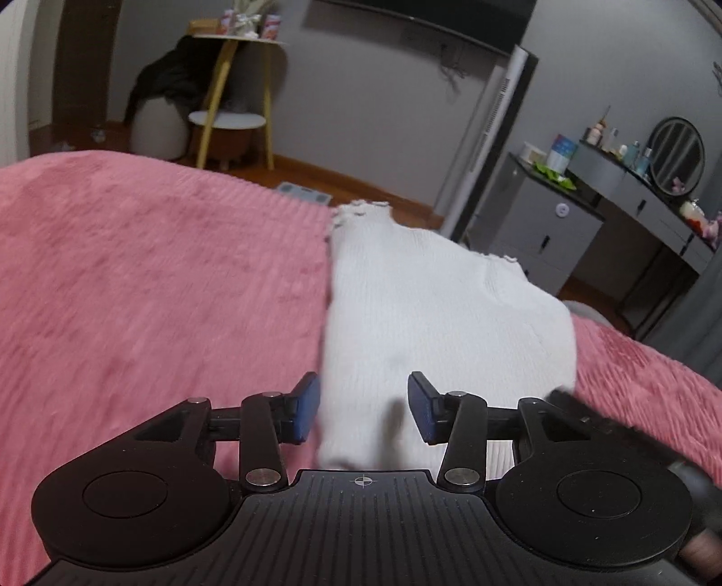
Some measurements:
<question>When you look at this picture and think about how far things are from the camera, which would you say is nearer, the spot at pixel (x=341, y=171) or the small garment at (x=432, y=316)?</question>
<answer>the small garment at (x=432, y=316)</answer>
<question>Estimate how far from the lens the yellow-legged side table at (x=239, y=121) is. Report lengths in centimetres.</question>
<answer>around 135.2 centimeters</answer>
<question>Is the pink plush bedspread at (x=159, y=279) nearer to the point the photo was taken from than the spot at pixel (x=231, y=116)?</question>
<answer>yes</answer>
<question>how far the small garment at (x=432, y=316) from the pink plush bedspread at (x=159, y=279)
Report lengths in centimetres.</question>
<answer>around 22.8 centimeters</answer>
<question>Which of these two is further from the camera: the spot at pixel (x=459, y=558), the spot at pixel (x=294, y=71)?</question>
<answer>the spot at pixel (x=294, y=71)</answer>
